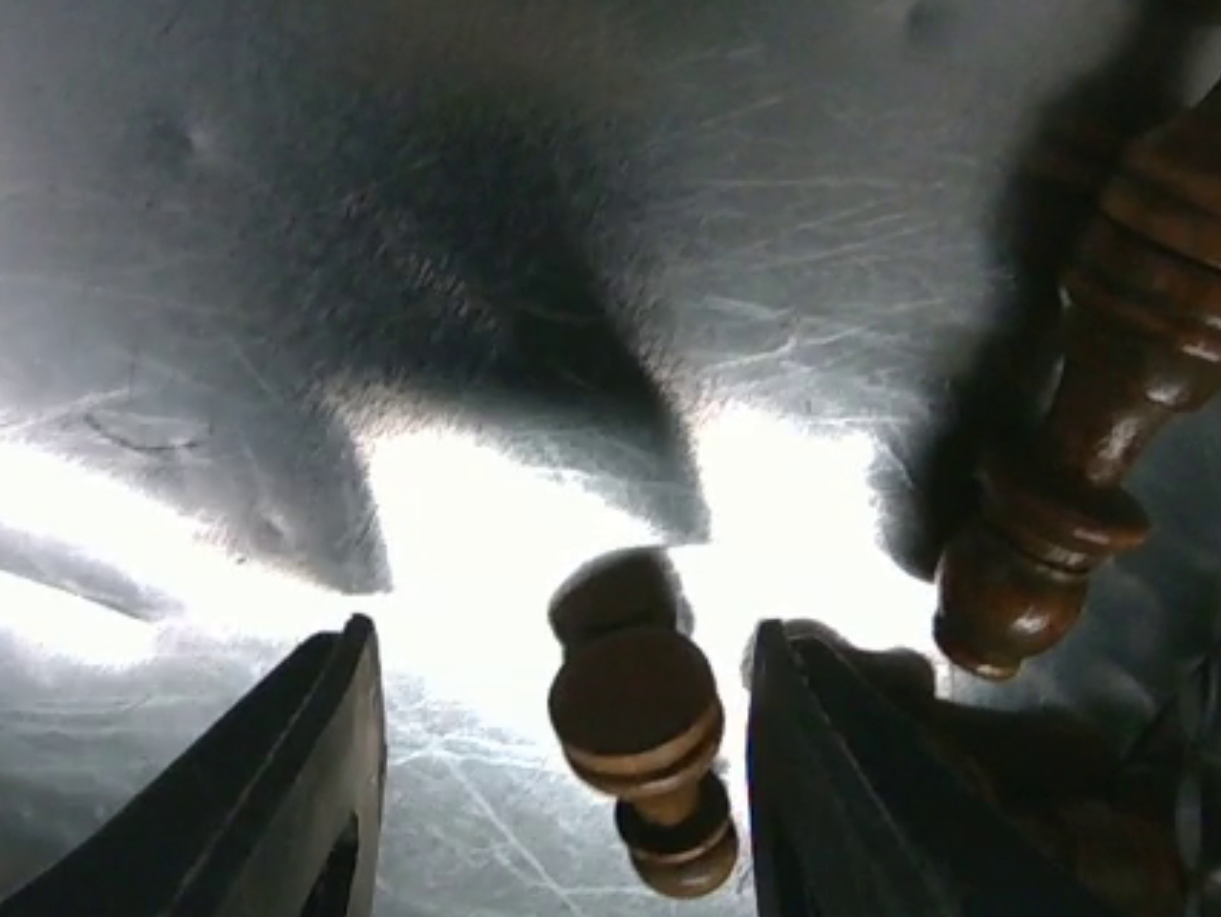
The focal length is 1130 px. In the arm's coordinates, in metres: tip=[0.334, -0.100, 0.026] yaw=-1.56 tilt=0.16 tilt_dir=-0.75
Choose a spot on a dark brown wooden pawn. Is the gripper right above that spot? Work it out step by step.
Dark brown wooden pawn: pixel (637, 714)
Spot straight below the gripper: (555, 594)
Offset right in the picture ≈ 0.007 m
Offset up in the picture ≈ -0.005 m
Picture right, in the arm's axes = (cos(yaw), sin(yaw)) = (cos(-1.56), sin(-1.56)) = (0.011, -1.000)
Picture up, in the arm's axes = (-sin(yaw), cos(yaw)) = (1.000, 0.011)
Move = offset right × picture right + offset up × picture up = 0.007 × (0.011, -1.000) + (-0.005) × (1.000, 0.011) = (-0.005, -0.007) m
New position = tip + move = (0.334, -0.100) + (-0.005, -0.007) = (0.329, -0.107) m
Length of the move = √((-0.005)² + (-0.007)²) = 0.009 m
Lined up (within 0.02 m)? 0.009 < 0.02, so yes
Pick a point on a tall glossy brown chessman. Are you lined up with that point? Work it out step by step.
Tall glossy brown chessman: pixel (1210, 204)
Spot straight below the gripper: (555, 594)
Offset right in the picture ≈ 0.049 m
Offset up in the picture ≈ 0.041 m
Picture right, in the arm's axes = (cos(yaw), sin(yaw)) = (cos(-1.56), sin(-1.56)) = (0.011, -1.000)
Picture up, in the arm's axes = (-sin(yaw), cos(yaw)) = (1.000, 0.011)
Move = offset right × picture right + offset up × picture up = 0.049 × (0.011, -1.000) + 0.041 × (1.000, 0.011) = (0.042, -0.049) m
New position = tip + move = (0.334, -0.100) + (0.042, -0.049) = (0.376, -0.149) m
Length of the move = √(0.042² + (-0.049)²) = 0.065 m
Lined up (within 0.02 m)? 0.065 ≥ 0.02, so no
